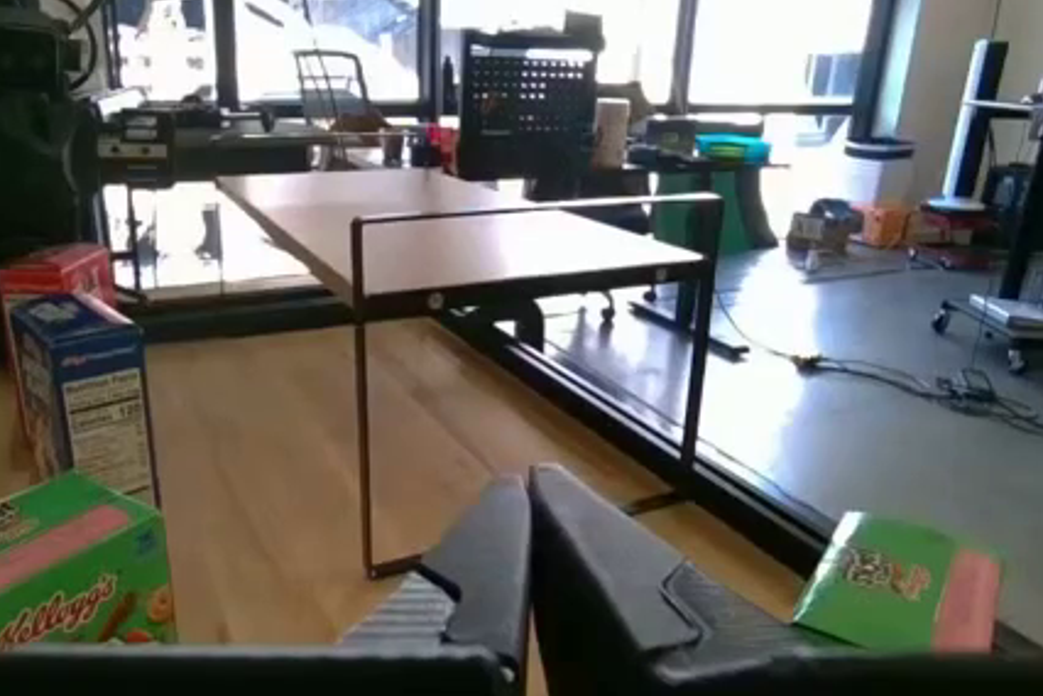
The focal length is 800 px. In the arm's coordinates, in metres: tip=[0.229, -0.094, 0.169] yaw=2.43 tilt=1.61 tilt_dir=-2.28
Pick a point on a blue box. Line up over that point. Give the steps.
Blue box: at (79, 341)
Where the gripper would land: below the picture
Offset right in the picture ≈ -0.186 m
Offset up in the picture ≈ 0.254 m
Picture right, in the arm's axes = (cos(yaw), sin(yaw)) = (cos(2.43), sin(2.43)) = (-0.757, 0.653)
Picture up, in the arm's axes = (-sin(yaw), cos(yaw)) = (-0.653, -0.757)
Move = offset right × picture right + offset up × picture up = -0.186 × (-0.757, 0.653) + 0.254 × (-0.653, -0.757) = (-0.025, -0.314) m
Target = tip + move = (0.229, -0.094) + (-0.025, -0.314) = (0.204, -0.408) m
Length of the move = √((-0.025)² + (-0.314)²) = 0.315 m
Lined up already (within 0.02 m)? 0.315 ≥ 0.02, so no
